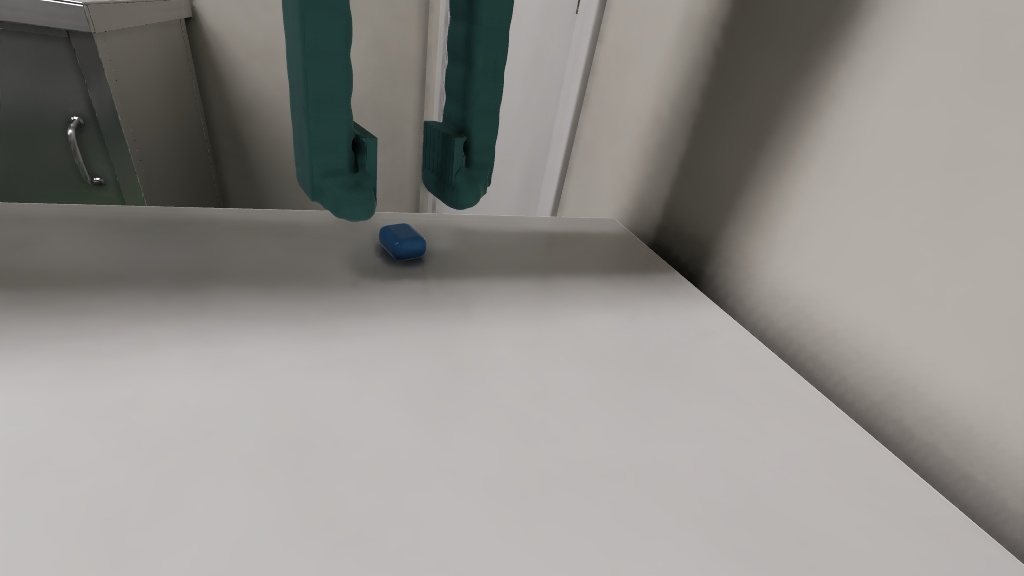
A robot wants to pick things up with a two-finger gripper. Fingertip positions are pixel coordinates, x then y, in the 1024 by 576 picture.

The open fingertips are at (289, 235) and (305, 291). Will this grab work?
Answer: No

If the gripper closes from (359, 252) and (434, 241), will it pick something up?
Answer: Yes

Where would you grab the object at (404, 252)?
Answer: [[368, 255], [429, 242]]

